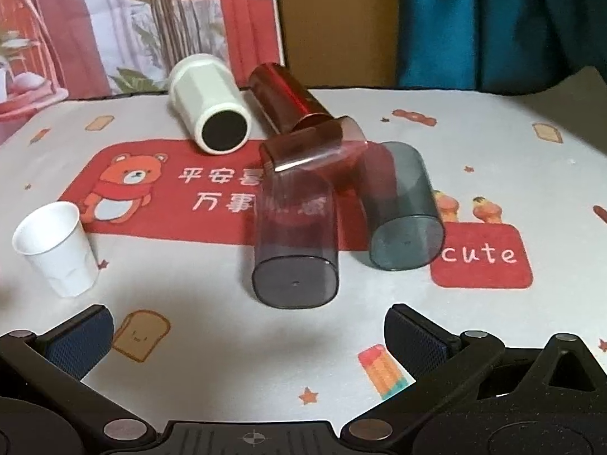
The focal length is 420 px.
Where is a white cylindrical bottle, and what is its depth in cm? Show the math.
Position in the image: (205, 95)
Edges: (183, 121), (237, 87)
Apparent span = √((237 − 183)² + (121 − 87)²) = 64 px
Physical span ≈ 7.4 cm
Depth = focal length × physical span / apparent span = 420 × 7.4 / 64 = 48.6 cm
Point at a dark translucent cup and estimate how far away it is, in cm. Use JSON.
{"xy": [406, 231], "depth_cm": 29.3}
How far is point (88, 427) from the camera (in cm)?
5.6
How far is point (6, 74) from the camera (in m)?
0.83
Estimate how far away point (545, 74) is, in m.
0.48
